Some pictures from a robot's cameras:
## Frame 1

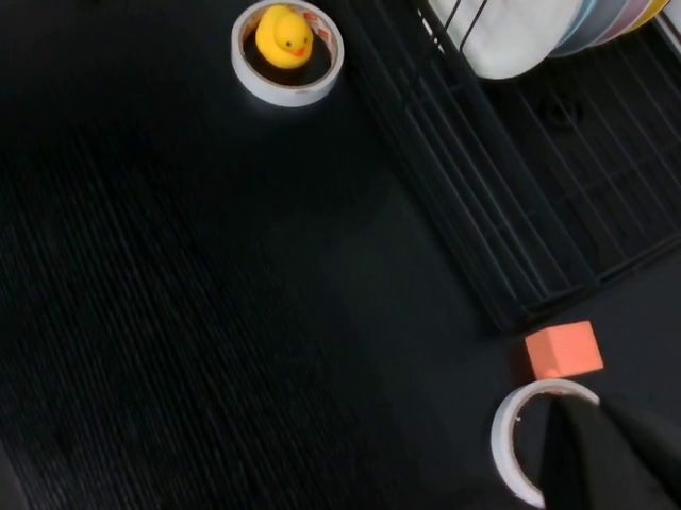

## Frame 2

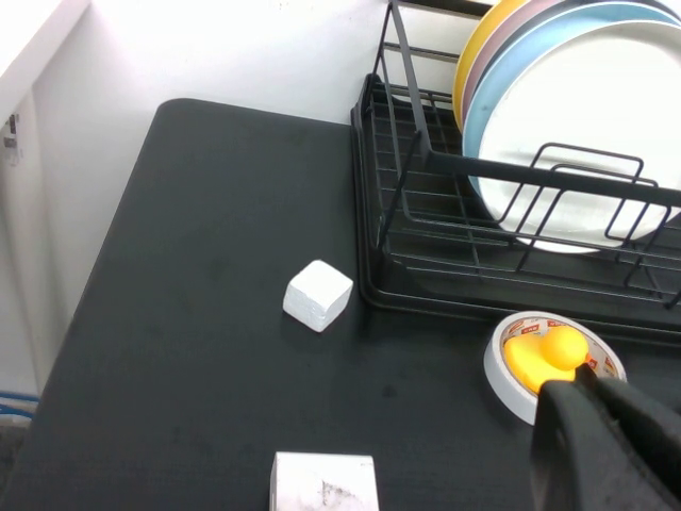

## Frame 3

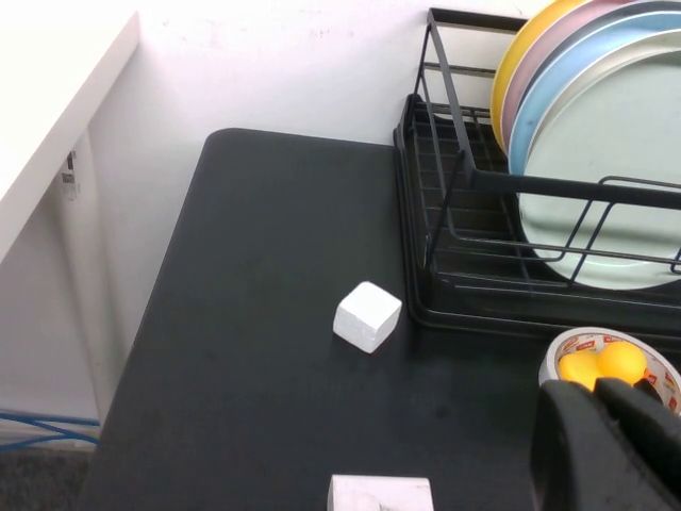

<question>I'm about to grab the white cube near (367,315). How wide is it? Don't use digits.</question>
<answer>Four centimetres.</answer>
